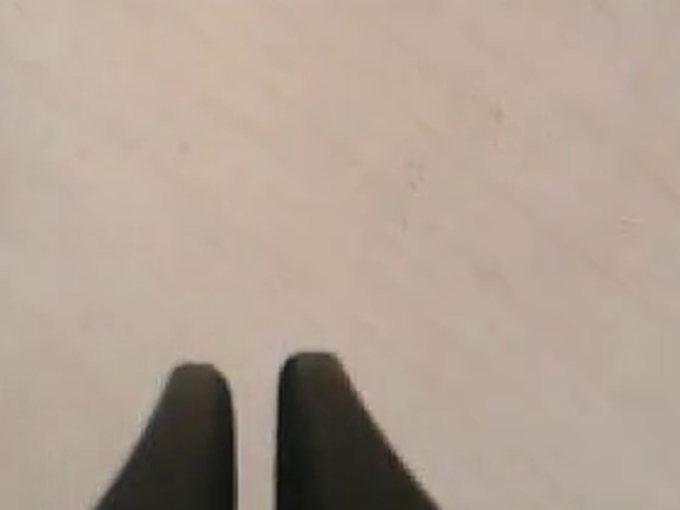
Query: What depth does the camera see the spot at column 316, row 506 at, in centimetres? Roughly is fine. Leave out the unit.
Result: 9
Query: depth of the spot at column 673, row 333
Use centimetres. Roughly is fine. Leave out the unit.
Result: 15
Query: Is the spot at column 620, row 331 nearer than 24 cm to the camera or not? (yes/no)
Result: Yes
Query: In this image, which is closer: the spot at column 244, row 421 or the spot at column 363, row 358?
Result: spot at column 244, row 421
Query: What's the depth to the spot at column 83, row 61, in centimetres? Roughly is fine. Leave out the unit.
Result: 15
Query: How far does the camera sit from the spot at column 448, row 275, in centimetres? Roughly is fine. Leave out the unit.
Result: 15
